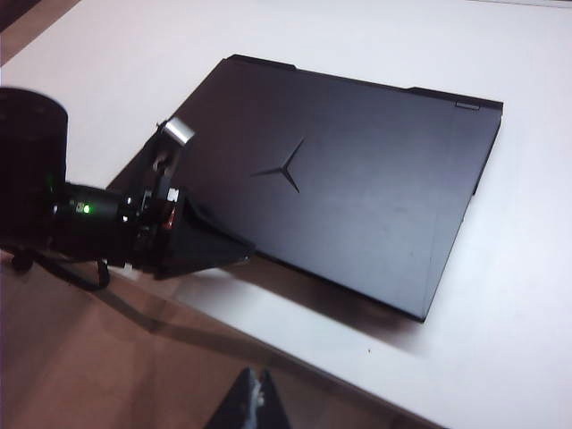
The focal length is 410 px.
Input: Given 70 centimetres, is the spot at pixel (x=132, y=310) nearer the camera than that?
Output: No.
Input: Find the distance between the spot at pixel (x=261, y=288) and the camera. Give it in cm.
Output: It's 38.9 centimetres away.
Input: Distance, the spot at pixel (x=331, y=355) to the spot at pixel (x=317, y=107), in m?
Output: About 0.277 metres apart.
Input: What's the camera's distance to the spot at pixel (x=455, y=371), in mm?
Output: Depth: 319 millimetres.
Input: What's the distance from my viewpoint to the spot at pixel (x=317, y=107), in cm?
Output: The spot at pixel (x=317, y=107) sits about 47.6 centimetres away.
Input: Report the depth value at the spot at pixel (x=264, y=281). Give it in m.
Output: 0.393 metres, roughly.
